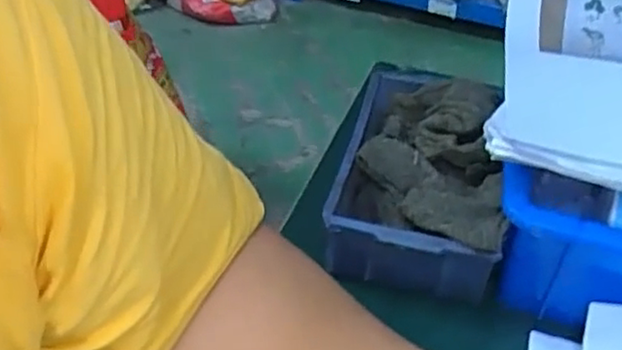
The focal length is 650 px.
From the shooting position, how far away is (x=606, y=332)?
1.073ft

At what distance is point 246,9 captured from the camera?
2.00 metres

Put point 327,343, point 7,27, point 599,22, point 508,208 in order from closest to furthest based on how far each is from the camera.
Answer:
point 7,27
point 327,343
point 508,208
point 599,22

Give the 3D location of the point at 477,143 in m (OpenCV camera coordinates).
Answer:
(0.094, -0.018, 0.371)

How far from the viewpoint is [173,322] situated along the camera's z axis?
255 mm

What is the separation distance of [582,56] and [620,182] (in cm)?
12.8

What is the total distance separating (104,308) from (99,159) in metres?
0.05

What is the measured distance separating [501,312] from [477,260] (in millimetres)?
47

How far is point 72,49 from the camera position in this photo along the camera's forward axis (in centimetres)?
17.8

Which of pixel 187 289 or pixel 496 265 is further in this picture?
pixel 496 265

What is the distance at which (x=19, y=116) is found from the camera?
154mm

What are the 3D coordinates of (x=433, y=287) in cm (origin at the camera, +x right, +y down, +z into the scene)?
(6.8, 6.2, 36.3)

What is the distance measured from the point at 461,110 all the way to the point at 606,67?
0.08m

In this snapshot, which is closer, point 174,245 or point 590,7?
point 174,245

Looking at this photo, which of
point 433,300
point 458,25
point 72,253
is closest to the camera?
point 72,253

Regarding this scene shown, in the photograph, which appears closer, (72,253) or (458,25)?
(72,253)

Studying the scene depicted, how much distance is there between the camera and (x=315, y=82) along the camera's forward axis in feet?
6.28

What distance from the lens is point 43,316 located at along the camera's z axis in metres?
0.19

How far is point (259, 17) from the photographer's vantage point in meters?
2.01

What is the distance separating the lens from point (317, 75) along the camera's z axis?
6.350ft

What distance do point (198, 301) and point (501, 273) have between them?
0.16m

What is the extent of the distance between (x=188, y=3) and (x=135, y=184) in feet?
6.32

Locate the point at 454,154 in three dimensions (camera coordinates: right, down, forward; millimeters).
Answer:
(82, -12, 375)
